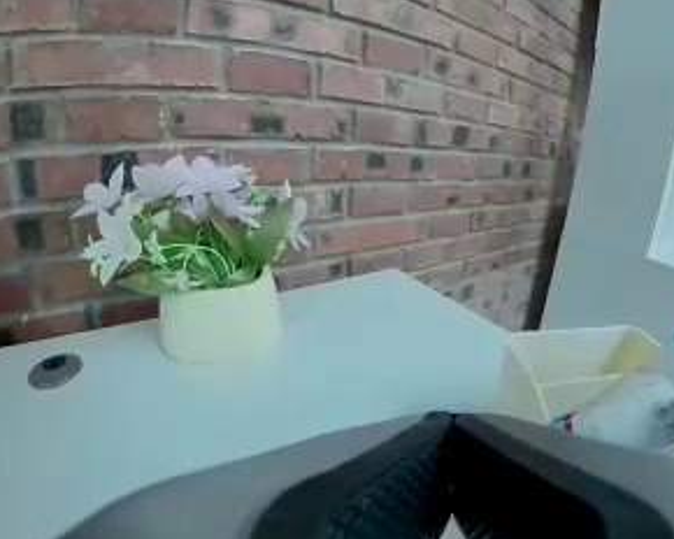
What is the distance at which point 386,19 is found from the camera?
43.8 centimetres

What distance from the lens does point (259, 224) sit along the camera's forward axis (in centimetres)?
34.6

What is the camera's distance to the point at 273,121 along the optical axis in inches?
17.10

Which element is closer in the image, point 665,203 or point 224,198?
point 224,198

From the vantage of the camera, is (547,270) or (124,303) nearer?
(124,303)

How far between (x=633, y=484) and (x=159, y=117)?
0.467m

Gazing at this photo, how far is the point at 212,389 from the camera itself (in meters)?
0.319

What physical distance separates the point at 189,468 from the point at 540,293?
1.056 metres

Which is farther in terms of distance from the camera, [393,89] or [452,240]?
[452,240]

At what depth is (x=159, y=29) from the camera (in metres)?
0.333

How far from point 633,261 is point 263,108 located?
834 millimetres

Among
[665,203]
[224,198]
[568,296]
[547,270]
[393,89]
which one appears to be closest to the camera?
[224,198]

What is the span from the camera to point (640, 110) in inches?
21.31

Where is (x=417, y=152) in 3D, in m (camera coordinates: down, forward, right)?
(-0.198, 0.557, 0.129)

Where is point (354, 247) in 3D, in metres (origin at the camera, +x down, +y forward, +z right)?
(-0.035, 0.566, 0.027)

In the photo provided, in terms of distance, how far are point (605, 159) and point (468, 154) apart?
38.6cm

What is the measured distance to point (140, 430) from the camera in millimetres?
271

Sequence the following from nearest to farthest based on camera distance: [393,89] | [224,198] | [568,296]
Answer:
[224,198]
[393,89]
[568,296]

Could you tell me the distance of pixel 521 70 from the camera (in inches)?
23.60

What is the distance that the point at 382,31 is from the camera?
0.443 meters

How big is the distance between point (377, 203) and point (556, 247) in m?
0.718

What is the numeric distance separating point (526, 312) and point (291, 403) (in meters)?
0.906

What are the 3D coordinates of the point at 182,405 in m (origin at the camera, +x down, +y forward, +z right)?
(0.116, 0.299, -0.136)
